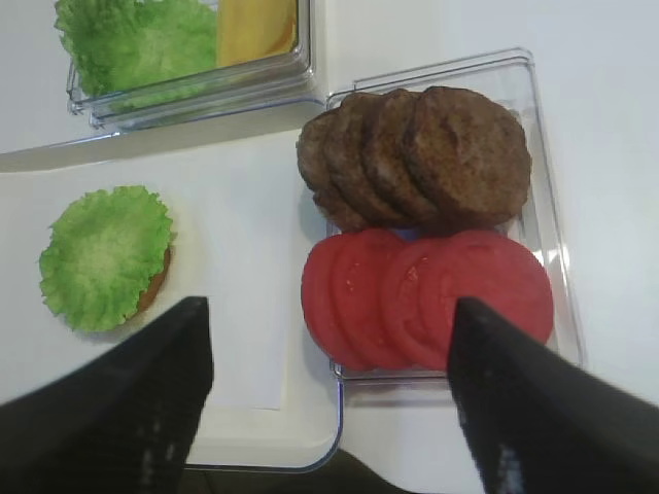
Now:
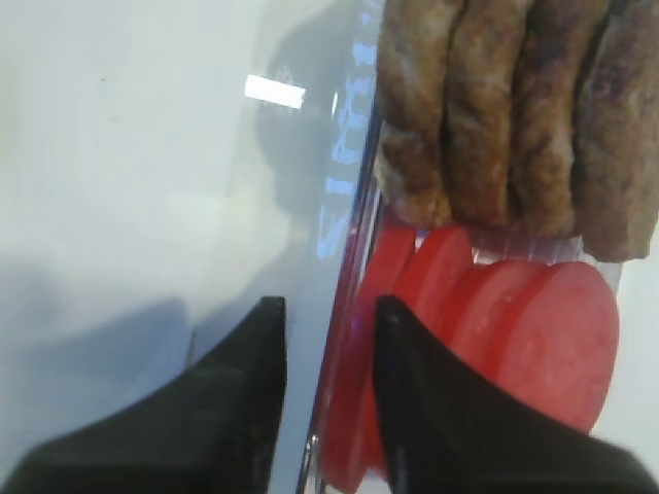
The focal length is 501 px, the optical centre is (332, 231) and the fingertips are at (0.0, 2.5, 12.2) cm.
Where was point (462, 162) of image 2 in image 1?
[346, 193]
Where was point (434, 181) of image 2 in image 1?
[340, 206]
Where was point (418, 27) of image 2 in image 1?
[305, 152]
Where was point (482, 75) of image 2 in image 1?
[333, 158]
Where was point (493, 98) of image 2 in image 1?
[340, 164]
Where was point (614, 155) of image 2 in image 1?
[420, 166]
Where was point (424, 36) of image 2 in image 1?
[307, 154]
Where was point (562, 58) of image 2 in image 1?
[371, 137]
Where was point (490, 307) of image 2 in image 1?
[412, 265]
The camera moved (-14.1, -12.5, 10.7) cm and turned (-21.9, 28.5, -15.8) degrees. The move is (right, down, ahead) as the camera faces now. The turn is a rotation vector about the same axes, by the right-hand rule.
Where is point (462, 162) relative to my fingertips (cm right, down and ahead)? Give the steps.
Match in image 1: (346, 193)
Lens distortion: small
With the camera's turn undone = (346, 193) rotated by (21.9, -28.5, 15.8) degrees = (108, -70)
Parallax in x = 108 - 462 = -354 px
Pixels from centre = 108 - 332 = -224 px
Depth = (focal length · move right - pixels from centre · move ahead) / parallax = (501 · (-14.1) - (-224) · 10.7) / (-354) = (-7064.1 - (-2396.8)) / (-354) = -4667.3 / (-354) = 13.2 cm
Right of the camera = (x - centre x) · depth / focal length = (462 - 332) · 13.2 / 501 = 3.4 cm
Down from the camera = (y - centre y) · depth / focal length = (162 - 231) · 13.2 / 501 = -1.8 cm
Offset = (right, down, depth) - fingertips = (3.4, -1.8, 13.2) - (0.0, 2.5, 12.2) = (3.4, -4.3, 1.0) cm
Between the fingers? no
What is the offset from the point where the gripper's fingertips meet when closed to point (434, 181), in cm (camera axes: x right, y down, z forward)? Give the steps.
Match in image 1: (340, 206)
Lens distortion: small
With the camera's turn undone = (340, 206) rotated by (21.9, -28.5, 15.8) degrees = (97, -56)
Parallax in x = 97 - 434 = -337 px
Pixels from centre = 97 - 332 = -235 px
Depth = (focal length · move right - pixels from centre · move ahead) / parallax = (501 · (-14.1) - (-235) · 10.7) / (-337) = (-7064.1 - (-2514.5)) / (-337) = -4549.6 / (-337) = 13.5 cm
Right of the camera = (x - centre x) · depth / focal length = (434 - 332) · 13.5 / 501 = 2.7 cm
Down from the camera = (y - centre y) · depth / focal length = (181 - 231) · 13.5 / 501 = -1.3 cm
Offset = (right, down, depth) - fingertips = (2.7, -1.3, 13.5) - (0.0, 2.5, 12.2) = (2.7, -3.8, 1.3) cm
Between the fingers? no
